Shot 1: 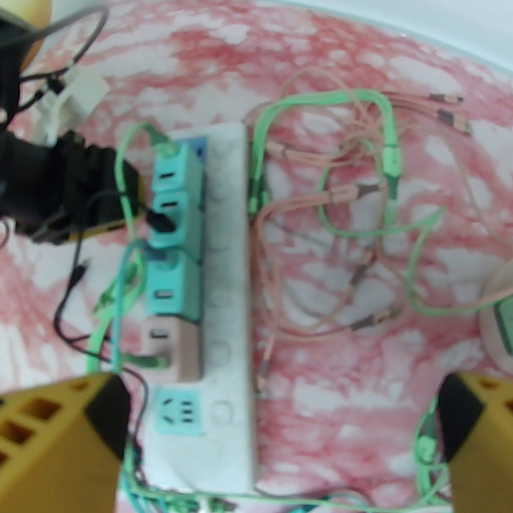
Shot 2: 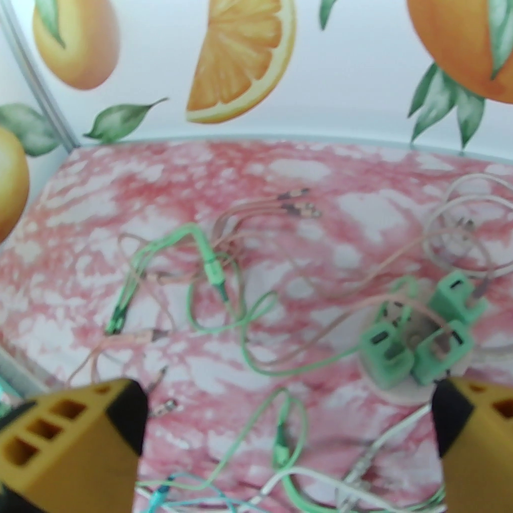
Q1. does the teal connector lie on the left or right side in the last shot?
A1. Right.

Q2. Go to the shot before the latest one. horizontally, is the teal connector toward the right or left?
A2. Left.

